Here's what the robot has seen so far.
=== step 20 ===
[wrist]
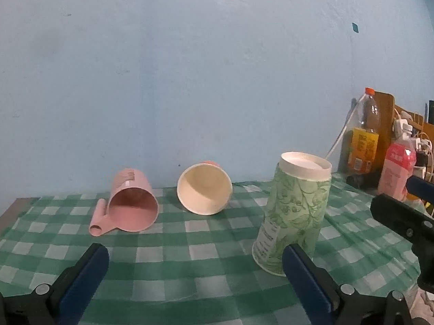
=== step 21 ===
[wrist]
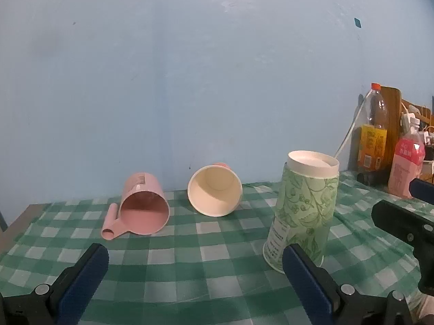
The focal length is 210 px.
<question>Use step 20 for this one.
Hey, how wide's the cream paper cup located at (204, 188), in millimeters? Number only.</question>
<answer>91</answer>
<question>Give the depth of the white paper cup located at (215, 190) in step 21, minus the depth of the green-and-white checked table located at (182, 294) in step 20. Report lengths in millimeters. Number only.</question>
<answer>183</answer>
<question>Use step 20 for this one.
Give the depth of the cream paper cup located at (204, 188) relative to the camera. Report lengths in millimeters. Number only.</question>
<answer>378</answer>
